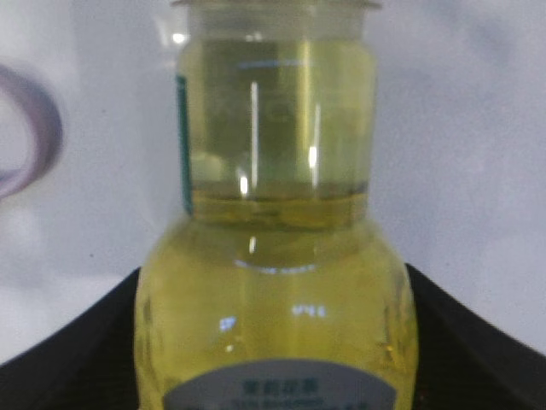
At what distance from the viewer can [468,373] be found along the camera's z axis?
75mm

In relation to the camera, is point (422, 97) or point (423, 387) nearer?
point (423, 387)

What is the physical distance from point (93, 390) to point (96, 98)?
73 millimetres

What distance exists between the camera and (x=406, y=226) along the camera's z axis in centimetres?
13.7

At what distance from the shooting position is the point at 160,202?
0.13 m

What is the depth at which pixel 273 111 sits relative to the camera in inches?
4.63

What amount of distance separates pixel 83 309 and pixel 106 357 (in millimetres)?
59

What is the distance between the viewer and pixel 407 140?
12.7 centimetres

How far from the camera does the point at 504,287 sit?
0.492ft

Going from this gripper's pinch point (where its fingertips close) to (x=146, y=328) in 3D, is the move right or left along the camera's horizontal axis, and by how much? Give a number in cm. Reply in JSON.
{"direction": "left", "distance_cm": 3.0}

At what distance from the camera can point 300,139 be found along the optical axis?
12.1 centimetres

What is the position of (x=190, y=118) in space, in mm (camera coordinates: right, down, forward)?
(-24, -20, 117)

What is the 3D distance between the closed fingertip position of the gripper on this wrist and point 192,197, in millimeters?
33

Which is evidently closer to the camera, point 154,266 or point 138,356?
point 138,356

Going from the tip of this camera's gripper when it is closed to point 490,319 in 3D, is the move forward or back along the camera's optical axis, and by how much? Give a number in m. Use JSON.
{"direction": "forward", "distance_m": 0.033}

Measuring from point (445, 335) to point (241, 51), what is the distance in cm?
8.4

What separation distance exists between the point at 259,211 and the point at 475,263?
0.257 feet

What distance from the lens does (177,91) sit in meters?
0.12

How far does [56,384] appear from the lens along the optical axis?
66 millimetres

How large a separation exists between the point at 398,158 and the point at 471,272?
52 millimetres

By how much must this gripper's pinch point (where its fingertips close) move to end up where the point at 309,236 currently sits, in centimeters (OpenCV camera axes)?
(1.2, -1.1, 0.7)

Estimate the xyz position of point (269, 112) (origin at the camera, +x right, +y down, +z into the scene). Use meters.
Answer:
(-0.002, -0.022, 0.117)

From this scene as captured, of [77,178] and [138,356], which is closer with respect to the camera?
[138,356]

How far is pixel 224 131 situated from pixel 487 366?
83 mm

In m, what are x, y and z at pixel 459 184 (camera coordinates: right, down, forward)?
(0.059, -0.002, 0.134)
